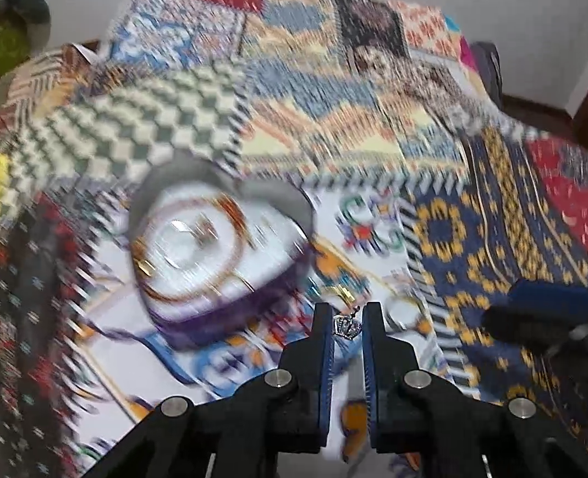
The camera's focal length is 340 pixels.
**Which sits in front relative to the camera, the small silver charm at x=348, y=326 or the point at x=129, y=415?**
the point at x=129, y=415

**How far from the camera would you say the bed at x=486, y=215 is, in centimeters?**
approximately 22.3 centimeters

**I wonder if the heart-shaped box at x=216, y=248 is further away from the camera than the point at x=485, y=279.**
no

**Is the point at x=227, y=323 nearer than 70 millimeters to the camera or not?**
no

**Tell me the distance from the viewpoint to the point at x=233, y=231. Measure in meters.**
approximately 0.174 meters

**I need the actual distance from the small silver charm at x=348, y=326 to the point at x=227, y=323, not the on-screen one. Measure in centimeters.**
approximately 6.1 centimeters

